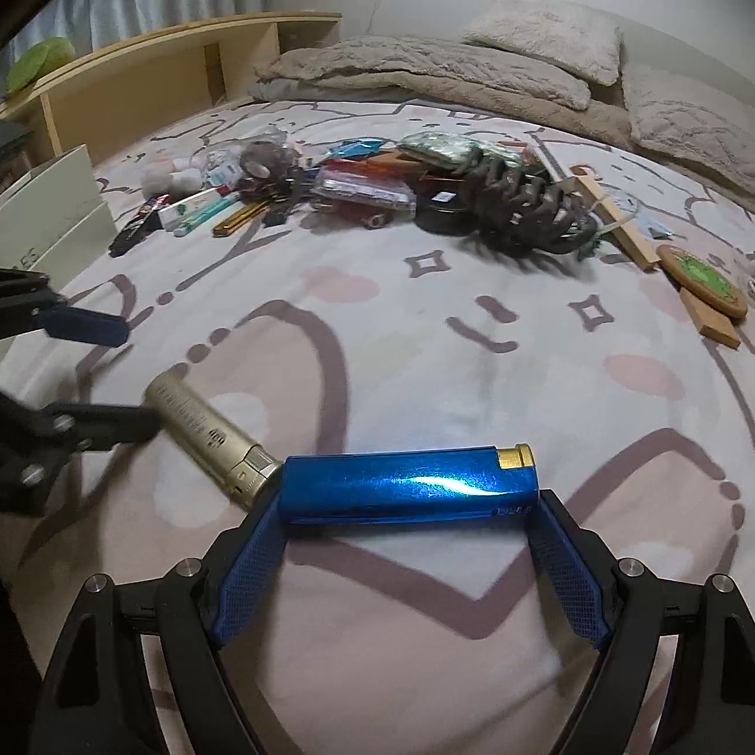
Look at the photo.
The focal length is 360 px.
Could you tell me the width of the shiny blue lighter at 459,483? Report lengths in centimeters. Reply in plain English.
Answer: The true width of the shiny blue lighter at 459,483 is 2.2 cm.
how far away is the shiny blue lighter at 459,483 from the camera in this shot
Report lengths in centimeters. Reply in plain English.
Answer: The distance between the lens and the shiny blue lighter at 459,483 is 10.5 cm.
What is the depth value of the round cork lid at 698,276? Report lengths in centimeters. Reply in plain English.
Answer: From the viewpoint of this photo, the round cork lid at 698,276 is 20.1 cm away.
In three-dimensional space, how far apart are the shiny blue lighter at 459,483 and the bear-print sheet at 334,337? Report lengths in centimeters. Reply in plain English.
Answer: Straight-line distance, the shiny blue lighter at 459,483 to the bear-print sheet at 334,337: 9.3 cm.
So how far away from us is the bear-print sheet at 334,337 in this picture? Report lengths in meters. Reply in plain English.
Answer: Looking through the camera, the bear-print sheet at 334,337 is about 0.162 m away.
